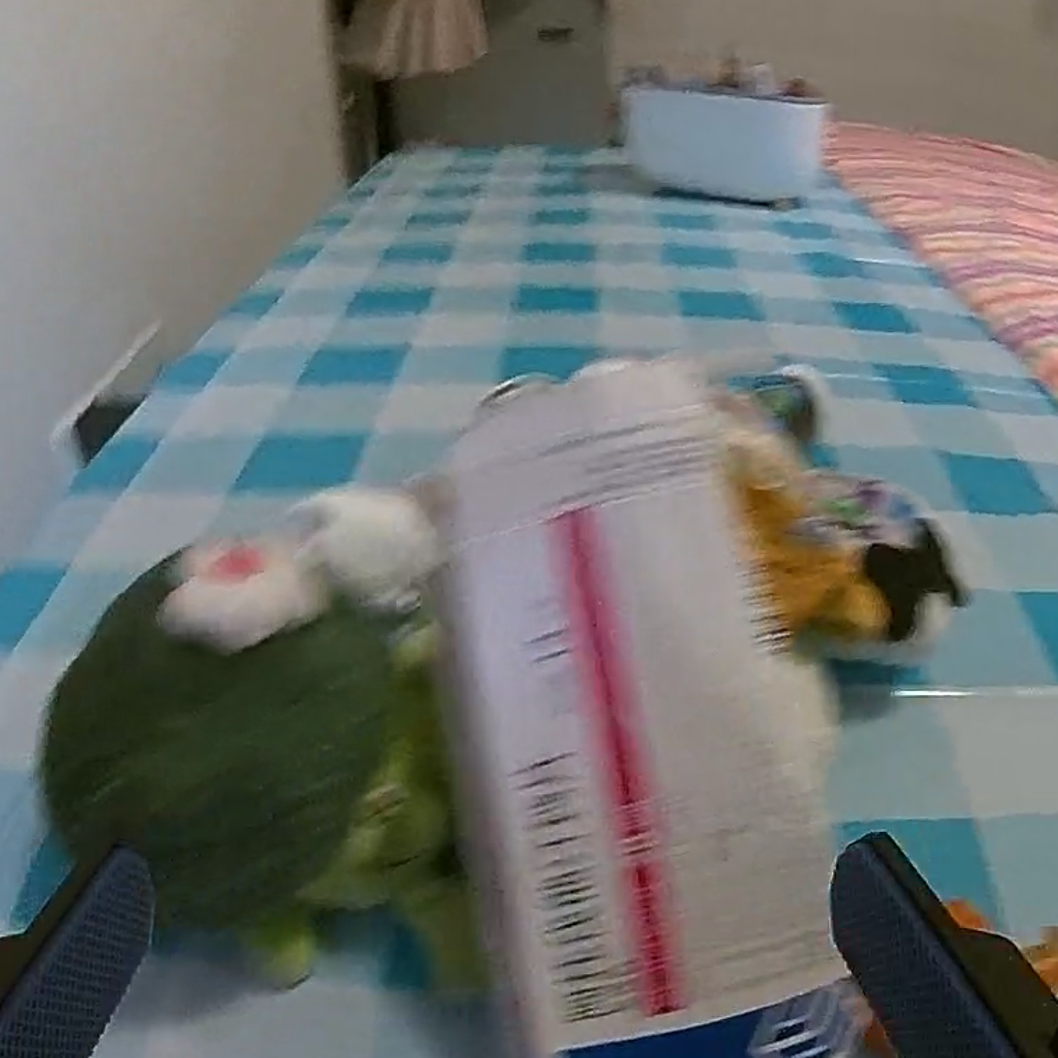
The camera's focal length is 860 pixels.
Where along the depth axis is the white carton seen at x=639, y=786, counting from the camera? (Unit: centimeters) 16.5 cm
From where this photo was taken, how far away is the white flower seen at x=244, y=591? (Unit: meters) 0.164 m
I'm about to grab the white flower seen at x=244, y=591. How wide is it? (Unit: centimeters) 3.2 cm
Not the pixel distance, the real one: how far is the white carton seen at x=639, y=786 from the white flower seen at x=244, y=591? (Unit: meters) 0.086 m
